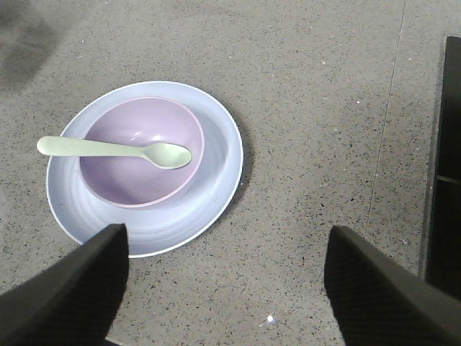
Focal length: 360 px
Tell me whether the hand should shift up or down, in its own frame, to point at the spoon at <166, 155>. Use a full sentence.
To aim directly at the spoon at <166, 155>, the end effector must shift, in its own frame, down.
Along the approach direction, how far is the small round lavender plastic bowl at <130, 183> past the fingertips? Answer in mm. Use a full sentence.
Projected onto the approach axis, the distance from the fingertips to the small round lavender plastic bowl at <130, 183> comes to 266mm.
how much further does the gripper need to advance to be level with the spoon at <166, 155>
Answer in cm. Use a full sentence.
The remaining forward travel before the fingers are even with the spoon at <166, 155> is 28.2cm.
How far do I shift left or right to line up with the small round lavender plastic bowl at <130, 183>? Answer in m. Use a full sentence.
Taken left-right from the claw, the small round lavender plastic bowl at <130, 183> is located 0.109m to the left.
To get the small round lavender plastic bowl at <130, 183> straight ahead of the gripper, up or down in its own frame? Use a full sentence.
For pointing at the small round lavender plastic bowl at <130, 183>, the required vertical shift in the gripper frame is down.
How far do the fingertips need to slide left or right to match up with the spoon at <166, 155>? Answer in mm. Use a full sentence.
The side-to-side move that centers the gripper on the spoon at <166, 155> is 70mm to the left.
